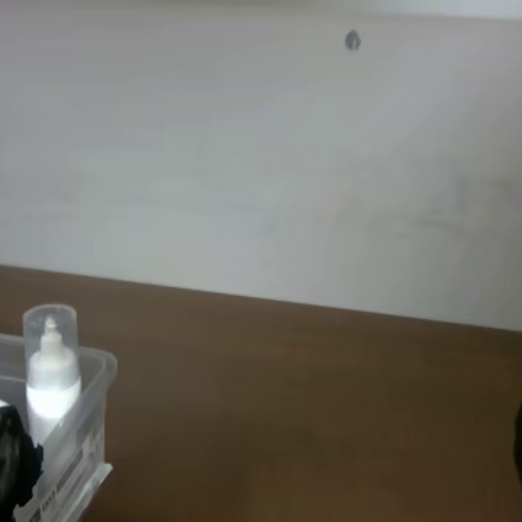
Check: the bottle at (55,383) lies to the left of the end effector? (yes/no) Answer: yes
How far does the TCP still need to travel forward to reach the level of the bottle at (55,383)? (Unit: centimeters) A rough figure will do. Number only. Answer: 15
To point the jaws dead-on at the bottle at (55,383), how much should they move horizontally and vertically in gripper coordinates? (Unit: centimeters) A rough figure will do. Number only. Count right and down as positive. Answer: [-12, 11]
